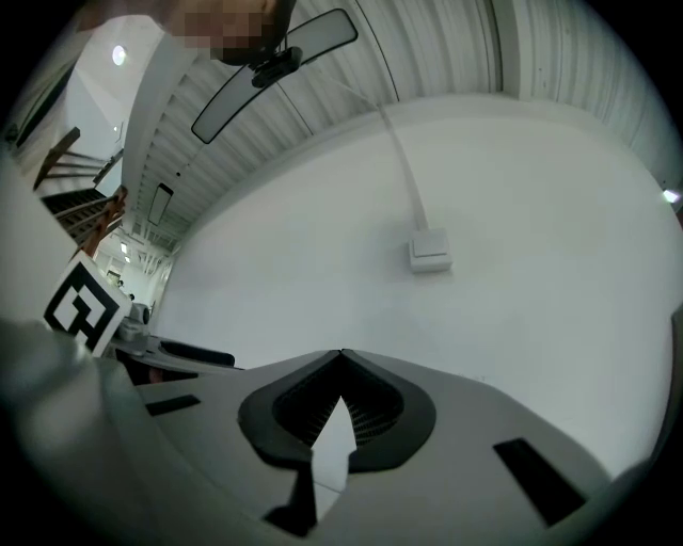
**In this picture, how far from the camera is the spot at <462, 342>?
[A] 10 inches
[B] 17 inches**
[A]

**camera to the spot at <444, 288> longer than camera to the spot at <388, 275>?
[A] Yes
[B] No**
[B]

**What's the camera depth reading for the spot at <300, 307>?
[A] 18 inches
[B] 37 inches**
[A]

